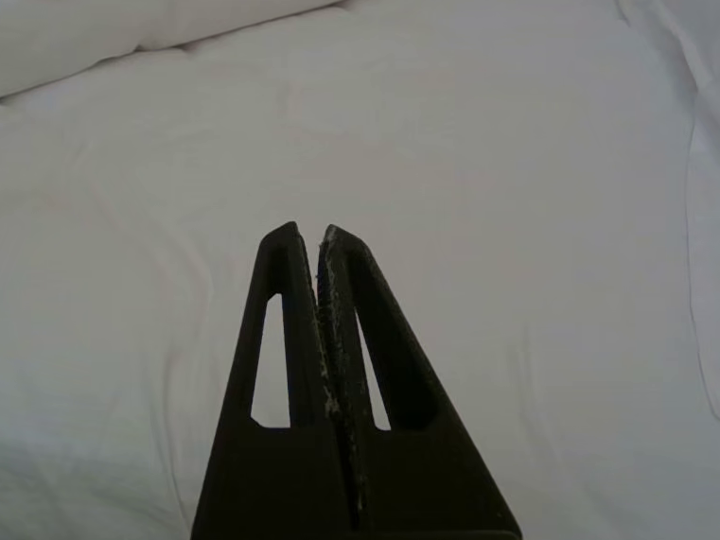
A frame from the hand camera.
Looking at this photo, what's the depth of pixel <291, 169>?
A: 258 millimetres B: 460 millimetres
B
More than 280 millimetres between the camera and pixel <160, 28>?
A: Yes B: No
A
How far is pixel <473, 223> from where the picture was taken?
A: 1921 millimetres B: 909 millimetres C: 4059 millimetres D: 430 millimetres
D
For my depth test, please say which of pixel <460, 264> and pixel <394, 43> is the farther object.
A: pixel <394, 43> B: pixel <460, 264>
A
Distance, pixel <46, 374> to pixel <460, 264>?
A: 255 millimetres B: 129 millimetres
A
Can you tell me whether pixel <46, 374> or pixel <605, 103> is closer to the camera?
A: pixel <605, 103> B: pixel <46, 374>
B
